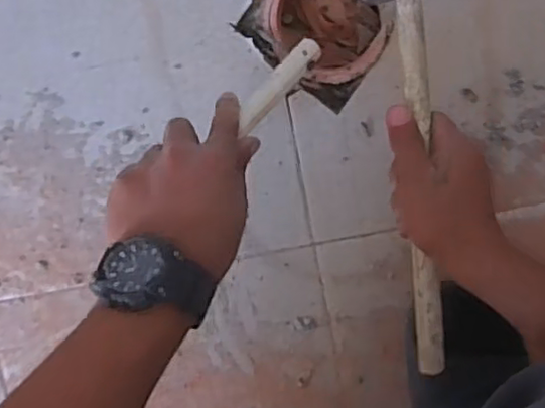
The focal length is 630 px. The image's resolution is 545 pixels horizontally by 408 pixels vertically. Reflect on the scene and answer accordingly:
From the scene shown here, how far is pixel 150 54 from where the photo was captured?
578 millimetres

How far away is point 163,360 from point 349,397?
26.6 cm

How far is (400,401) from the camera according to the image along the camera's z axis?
0.60m

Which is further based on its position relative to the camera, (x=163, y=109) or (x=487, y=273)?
(x=163, y=109)

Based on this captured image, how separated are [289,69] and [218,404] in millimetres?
323

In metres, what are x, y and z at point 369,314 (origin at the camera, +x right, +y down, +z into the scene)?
(0.093, 0.103, 0.595)

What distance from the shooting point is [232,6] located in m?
0.56

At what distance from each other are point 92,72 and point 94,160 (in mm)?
78

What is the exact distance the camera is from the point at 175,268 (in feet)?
1.32

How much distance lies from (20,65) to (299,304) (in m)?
0.32

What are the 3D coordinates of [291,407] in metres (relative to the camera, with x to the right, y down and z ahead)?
(0.023, 0.191, 0.622)

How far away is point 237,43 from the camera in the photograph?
0.56 metres

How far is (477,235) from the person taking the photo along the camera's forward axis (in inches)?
16.53

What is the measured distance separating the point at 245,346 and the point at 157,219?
0.23m

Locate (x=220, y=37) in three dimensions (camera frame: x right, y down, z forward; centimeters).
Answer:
(-4.3, -14.7, 56.3)

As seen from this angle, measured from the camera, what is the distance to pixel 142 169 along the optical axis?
1.440 feet

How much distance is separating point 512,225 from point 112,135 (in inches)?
14.51

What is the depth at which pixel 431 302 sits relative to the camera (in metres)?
0.49

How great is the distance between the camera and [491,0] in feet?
1.70
